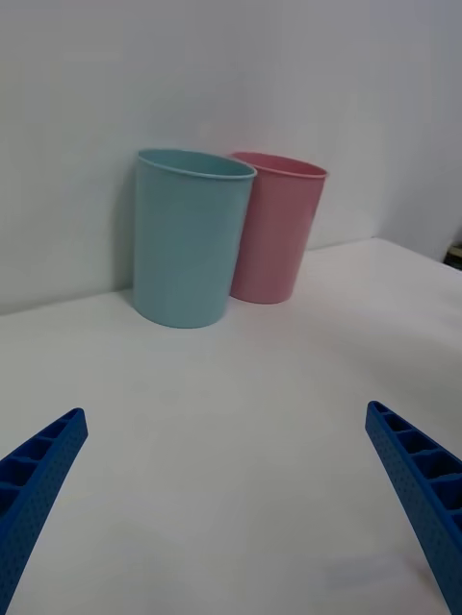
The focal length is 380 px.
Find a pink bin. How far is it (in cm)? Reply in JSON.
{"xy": [277, 226], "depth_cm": 58.8}
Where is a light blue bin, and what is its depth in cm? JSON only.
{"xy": [190, 238], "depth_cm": 48.3}
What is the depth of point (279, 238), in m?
0.599
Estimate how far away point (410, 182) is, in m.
1.094
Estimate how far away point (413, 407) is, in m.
0.483
